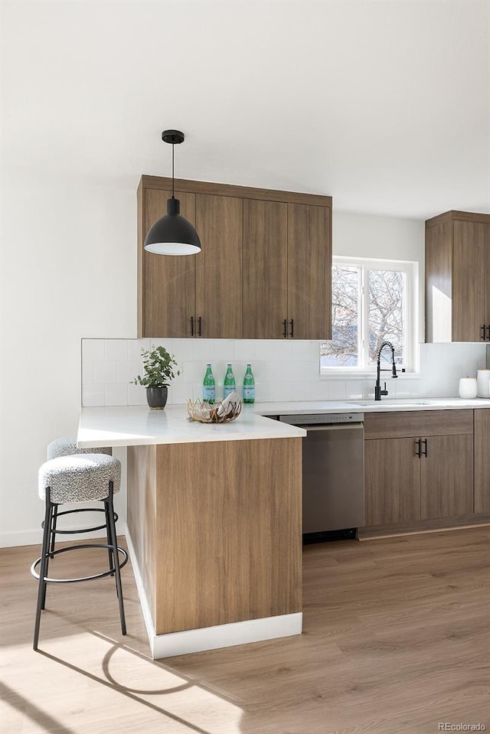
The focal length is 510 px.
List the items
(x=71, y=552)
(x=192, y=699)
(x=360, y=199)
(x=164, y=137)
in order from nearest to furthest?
(x=192, y=699) → (x=164, y=137) → (x=71, y=552) → (x=360, y=199)

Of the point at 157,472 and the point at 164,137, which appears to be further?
the point at 164,137

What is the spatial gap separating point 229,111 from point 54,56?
832 millimetres

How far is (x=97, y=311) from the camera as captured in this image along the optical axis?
11.9 feet

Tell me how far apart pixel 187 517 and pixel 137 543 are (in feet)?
2.87

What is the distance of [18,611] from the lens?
8.46 ft

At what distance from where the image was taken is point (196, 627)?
2242 millimetres

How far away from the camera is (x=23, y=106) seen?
2.51 meters

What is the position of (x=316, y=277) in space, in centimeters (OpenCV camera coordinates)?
(54, -67, 383)

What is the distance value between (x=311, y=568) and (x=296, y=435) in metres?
1.27

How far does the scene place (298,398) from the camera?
416 centimetres

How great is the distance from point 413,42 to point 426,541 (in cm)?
307

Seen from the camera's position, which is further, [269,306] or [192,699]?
[269,306]

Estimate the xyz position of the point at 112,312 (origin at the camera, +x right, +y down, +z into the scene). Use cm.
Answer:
(-95, -39, 367)

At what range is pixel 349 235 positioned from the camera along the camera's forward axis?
4.35 m

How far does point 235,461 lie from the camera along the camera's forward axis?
2.30 m

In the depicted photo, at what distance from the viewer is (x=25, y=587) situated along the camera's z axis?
9.41 ft

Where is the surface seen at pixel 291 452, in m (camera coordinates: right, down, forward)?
(0.22, 0.40, 2.40)

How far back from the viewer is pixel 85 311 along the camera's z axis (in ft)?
11.8

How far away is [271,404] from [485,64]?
245 centimetres

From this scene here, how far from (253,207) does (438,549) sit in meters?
2.70

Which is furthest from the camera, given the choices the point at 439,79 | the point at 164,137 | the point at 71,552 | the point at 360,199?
the point at 360,199

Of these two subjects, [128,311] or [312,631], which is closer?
[312,631]
